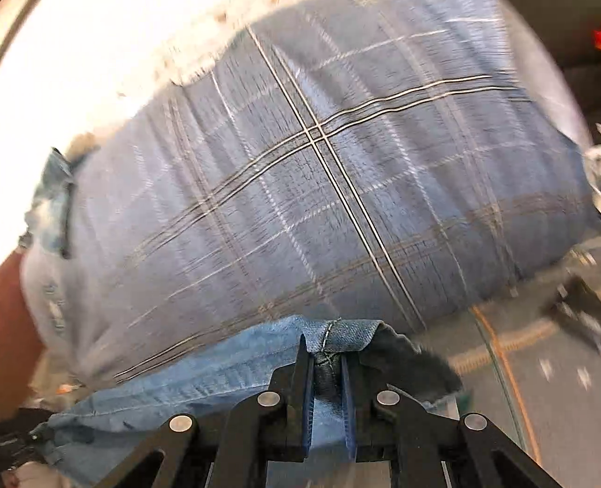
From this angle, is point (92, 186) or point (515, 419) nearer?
point (515, 419)

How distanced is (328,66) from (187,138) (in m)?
0.193

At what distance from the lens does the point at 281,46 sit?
11.11 inches

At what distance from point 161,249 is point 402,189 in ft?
1.060

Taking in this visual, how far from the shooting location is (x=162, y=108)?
0.331 meters

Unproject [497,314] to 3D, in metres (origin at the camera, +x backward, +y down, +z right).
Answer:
(-0.266, 0.078, 0.227)

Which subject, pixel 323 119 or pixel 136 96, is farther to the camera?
pixel 136 96

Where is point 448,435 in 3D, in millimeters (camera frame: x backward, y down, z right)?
(-57, 51, 39)

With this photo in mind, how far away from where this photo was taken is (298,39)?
0.905ft

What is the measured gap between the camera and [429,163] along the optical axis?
0.276 metres

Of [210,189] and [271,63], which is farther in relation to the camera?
[210,189]

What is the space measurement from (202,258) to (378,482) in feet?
1.075

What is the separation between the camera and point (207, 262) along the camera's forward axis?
363mm

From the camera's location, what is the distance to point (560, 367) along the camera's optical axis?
16.5 centimetres

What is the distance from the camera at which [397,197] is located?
0.290 meters

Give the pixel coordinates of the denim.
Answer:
(206, 386)

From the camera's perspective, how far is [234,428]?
61 mm
